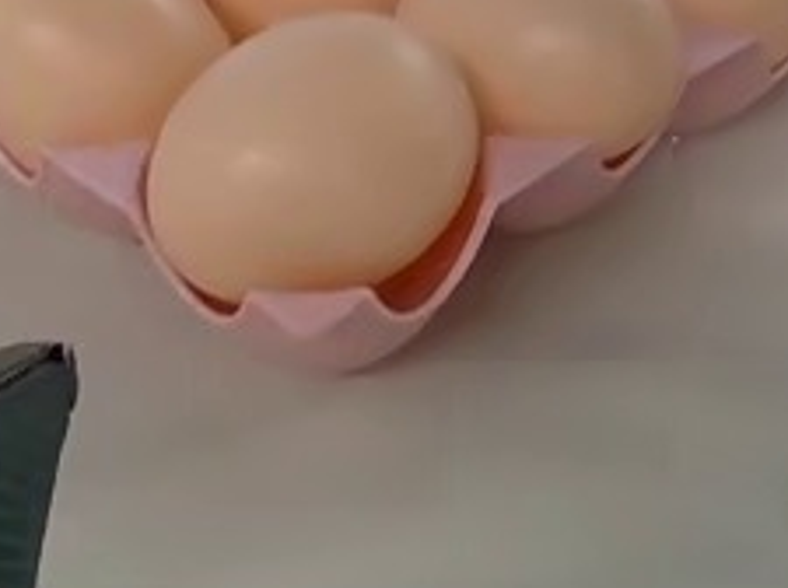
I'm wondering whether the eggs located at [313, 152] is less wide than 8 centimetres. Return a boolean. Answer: true
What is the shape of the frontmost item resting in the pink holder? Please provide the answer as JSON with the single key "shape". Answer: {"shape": "oval"}
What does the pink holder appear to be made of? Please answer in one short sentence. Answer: The pink holder appears to be made of thin moulded plastic or pulp.
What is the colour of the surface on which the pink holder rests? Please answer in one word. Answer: Grey
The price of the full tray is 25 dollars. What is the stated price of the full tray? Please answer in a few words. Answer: 25 dollars
